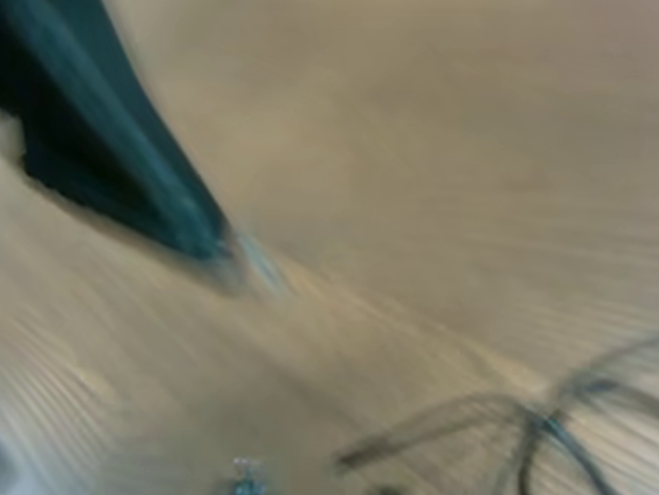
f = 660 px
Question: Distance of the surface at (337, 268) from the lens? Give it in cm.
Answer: 49.2 centimeters.

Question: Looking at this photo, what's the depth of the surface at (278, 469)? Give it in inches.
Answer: 15.8 inches.

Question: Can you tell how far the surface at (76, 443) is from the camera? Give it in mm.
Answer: 503 millimeters.

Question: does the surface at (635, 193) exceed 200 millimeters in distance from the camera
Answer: Yes.

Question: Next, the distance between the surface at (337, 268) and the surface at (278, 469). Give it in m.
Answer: 0.156 meters.

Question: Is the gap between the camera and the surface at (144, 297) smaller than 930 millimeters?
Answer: Yes.

